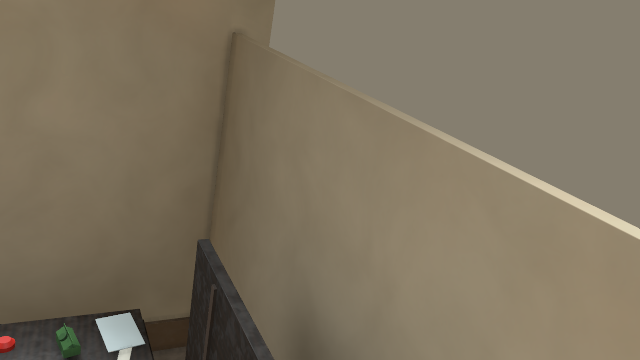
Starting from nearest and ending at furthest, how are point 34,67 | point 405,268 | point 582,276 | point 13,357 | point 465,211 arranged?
point 582,276 → point 465,211 → point 405,268 → point 13,357 → point 34,67

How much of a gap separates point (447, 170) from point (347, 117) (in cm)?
49.2

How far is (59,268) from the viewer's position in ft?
8.94

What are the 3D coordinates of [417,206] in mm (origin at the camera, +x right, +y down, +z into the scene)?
(247, 67, 1334)

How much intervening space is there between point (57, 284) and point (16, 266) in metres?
0.22

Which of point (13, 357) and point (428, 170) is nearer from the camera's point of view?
point (428, 170)

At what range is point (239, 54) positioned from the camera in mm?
2552

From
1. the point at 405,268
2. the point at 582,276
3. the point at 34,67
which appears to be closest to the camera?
the point at 582,276

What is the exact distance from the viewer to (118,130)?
258.7 cm

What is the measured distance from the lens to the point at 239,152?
2.56 m

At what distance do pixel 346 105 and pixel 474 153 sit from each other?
0.57 metres

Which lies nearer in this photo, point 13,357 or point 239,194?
point 13,357

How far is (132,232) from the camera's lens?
9.261 ft

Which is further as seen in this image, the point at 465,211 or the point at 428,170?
the point at 428,170

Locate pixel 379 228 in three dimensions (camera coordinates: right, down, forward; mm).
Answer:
(168, 137, 1486)

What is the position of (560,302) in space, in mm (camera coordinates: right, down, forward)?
(441, 225, 964)

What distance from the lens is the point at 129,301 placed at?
2.97m

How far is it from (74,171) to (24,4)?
78.4 centimetres

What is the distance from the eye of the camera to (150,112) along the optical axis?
2621 mm

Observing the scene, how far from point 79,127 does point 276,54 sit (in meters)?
1.06

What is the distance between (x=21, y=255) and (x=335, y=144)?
1.85m

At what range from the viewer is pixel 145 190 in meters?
2.77

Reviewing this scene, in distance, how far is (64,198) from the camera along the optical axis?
2.60m
